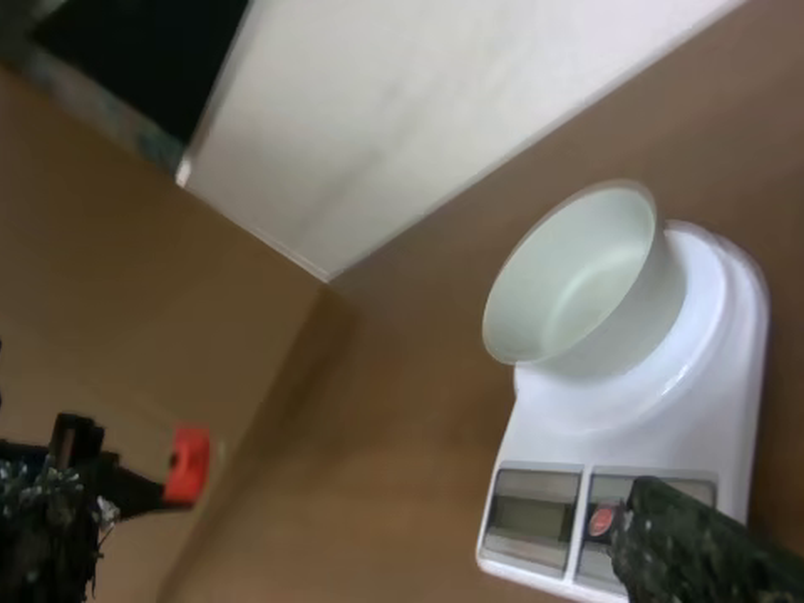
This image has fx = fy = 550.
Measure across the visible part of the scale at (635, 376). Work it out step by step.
Physical span: about 14.1 cm
Edges: (515, 382), (758, 408)
Span in pixels = sqrt((758 - 515)^2 + (408 - 382)^2) = 244 px
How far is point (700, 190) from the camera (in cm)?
38.7
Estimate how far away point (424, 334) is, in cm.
62.8
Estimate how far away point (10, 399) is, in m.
0.877
